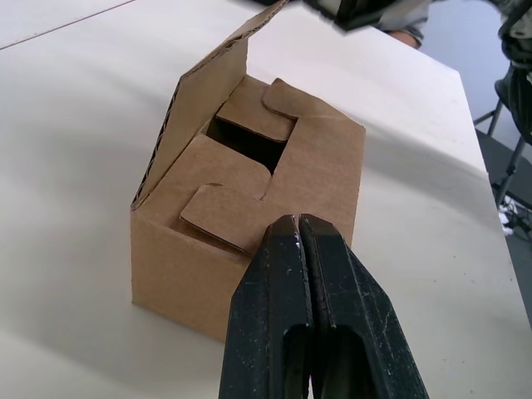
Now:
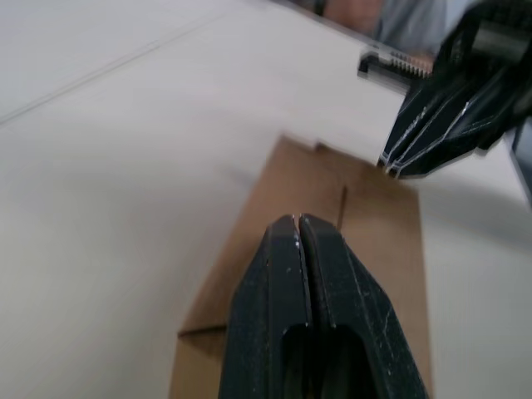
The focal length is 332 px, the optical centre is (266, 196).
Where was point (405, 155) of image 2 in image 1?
moved
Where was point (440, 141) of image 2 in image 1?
moved
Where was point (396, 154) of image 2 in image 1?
moved
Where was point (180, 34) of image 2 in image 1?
out of view
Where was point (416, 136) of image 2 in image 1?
moved
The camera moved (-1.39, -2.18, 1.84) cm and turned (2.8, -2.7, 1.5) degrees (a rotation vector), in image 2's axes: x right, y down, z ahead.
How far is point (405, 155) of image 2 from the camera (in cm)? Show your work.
In image 1: it moved, so can't triangulate
Depth ≈ 11.5 cm
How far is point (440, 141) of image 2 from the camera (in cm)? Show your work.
In image 1: it moved, so can't triangulate
Depth ≈ 11.0 cm
